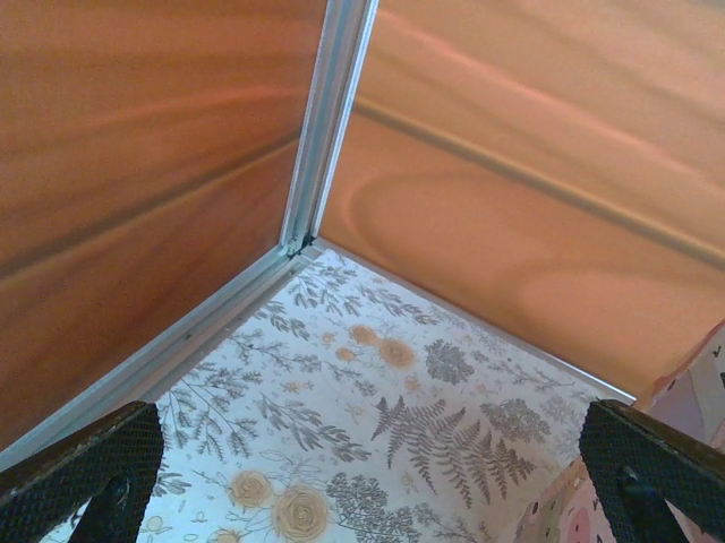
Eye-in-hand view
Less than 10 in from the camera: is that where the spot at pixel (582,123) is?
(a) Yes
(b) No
b
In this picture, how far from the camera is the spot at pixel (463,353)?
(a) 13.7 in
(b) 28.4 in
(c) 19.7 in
c
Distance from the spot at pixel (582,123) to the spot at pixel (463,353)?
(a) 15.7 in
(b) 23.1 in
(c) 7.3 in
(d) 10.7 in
d
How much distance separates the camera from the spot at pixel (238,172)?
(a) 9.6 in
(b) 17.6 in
b
